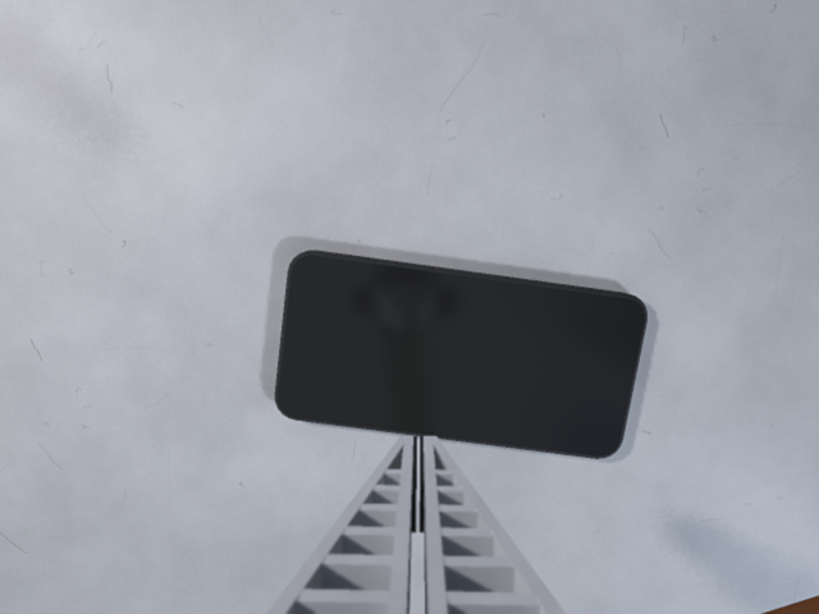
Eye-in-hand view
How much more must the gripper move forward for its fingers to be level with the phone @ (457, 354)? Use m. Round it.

0.09 m

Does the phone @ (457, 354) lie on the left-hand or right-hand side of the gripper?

Right

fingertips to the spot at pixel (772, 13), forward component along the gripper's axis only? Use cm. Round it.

10 cm

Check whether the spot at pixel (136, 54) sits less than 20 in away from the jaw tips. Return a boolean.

True

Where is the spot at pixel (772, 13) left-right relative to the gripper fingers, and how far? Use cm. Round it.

15 cm to the right

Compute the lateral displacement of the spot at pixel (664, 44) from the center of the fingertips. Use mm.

102 mm to the right

